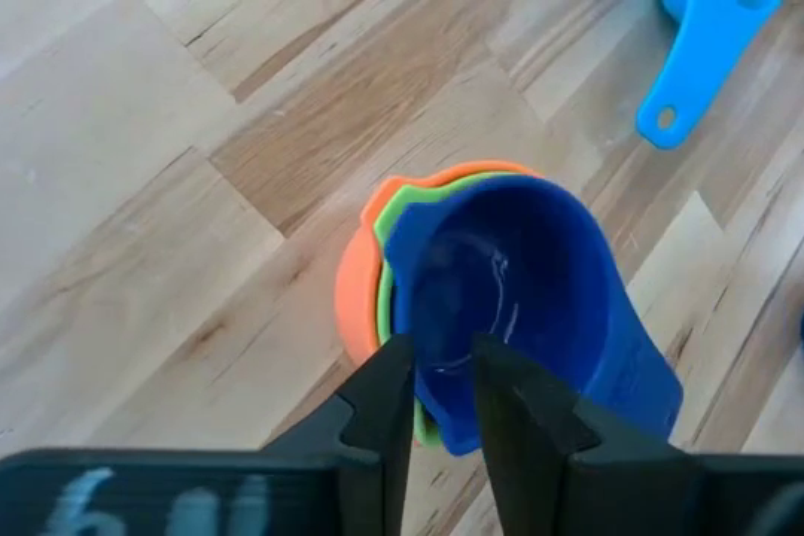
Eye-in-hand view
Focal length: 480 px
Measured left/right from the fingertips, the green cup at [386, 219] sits 1.5 cm to the left.
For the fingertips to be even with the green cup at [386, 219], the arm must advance 2.4 cm.
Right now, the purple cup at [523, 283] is 7.2 cm from the gripper tips.
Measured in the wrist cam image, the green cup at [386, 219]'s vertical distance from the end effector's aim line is 2.6 cm up.
